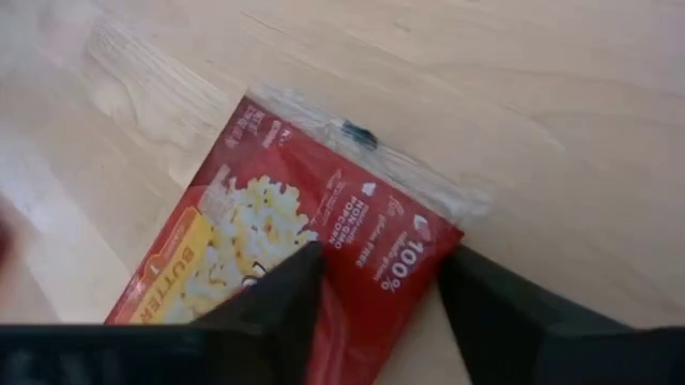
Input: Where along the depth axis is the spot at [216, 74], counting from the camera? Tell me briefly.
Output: From the lens, the spot at [216, 74] is about 152 millimetres away.
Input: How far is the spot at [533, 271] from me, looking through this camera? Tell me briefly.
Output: From the lens, the spot at [533, 271] is about 94 millimetres away.
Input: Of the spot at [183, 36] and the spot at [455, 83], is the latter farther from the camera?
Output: no
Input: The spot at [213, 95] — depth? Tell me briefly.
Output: The camera is separated from the spot at [213, 95] by 150 millimetres.
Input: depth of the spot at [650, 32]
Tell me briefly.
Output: The distance from the camera to the spot at [650, 32] is 93 millimetres.
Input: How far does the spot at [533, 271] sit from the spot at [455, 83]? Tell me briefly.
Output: The spot at [455, 83] and the spot at [533, 271] sit about 61 millimetres from each other.
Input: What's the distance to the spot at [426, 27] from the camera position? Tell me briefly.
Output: The camera sees the spot at [426, 27] at a depth of 118 millimetres.
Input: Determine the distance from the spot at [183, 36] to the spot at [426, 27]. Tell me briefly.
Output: Measured in 3D, the distance from the spot at [183, 36] to the spot at [426, 27] is 117 millimetres.
